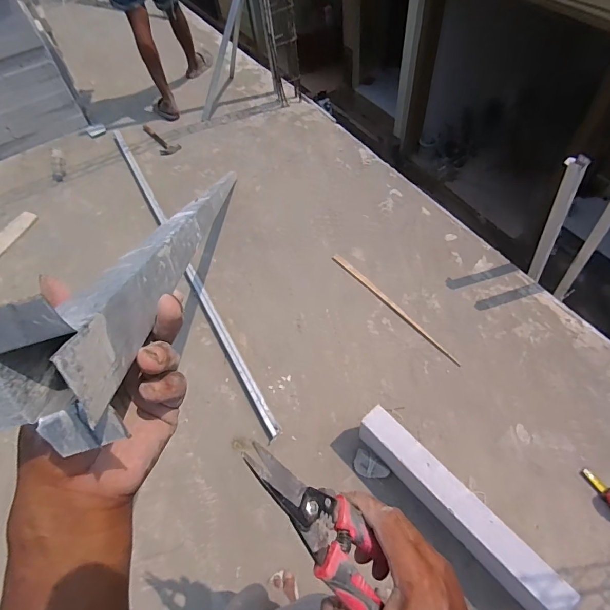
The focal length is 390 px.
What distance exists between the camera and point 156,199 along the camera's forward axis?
195.0cm

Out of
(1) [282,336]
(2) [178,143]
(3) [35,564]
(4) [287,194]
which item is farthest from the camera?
(2) [178,143]

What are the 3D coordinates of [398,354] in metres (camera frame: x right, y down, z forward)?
(0.344, 0.183, 1.441)

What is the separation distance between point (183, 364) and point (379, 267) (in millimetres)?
887

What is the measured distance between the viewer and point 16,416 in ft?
0.536

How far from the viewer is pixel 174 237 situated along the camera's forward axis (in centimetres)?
35.7

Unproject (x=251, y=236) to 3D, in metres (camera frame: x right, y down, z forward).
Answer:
(-0.245, -0.313, 1.786)

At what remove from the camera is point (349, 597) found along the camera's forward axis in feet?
0.900

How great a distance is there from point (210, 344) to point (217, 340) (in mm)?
33

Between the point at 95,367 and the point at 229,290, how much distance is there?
151.2cm

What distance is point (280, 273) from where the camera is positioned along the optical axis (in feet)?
5.534

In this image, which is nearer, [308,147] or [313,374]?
[313,374]

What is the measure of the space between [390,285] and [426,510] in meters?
0.828

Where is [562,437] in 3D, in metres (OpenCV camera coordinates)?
(0.824, 0.425, 1.250)

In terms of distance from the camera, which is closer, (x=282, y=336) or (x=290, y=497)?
(x=290, y=497)

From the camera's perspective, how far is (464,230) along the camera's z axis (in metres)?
1.754

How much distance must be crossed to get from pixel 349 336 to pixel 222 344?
1.609 ft

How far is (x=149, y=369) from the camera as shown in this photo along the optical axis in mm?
210

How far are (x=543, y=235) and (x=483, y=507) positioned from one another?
1039 millimetres

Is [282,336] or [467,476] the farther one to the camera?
[282,336]

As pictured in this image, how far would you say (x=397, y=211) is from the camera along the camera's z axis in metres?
1.857

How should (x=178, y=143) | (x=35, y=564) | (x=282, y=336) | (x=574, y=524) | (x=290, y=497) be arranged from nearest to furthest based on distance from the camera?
(x=35, y=564) < (x=290, y=497) < (x=574, y=524) < (x=282, y=336) < (x=178, y=143)

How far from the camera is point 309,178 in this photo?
2008mm
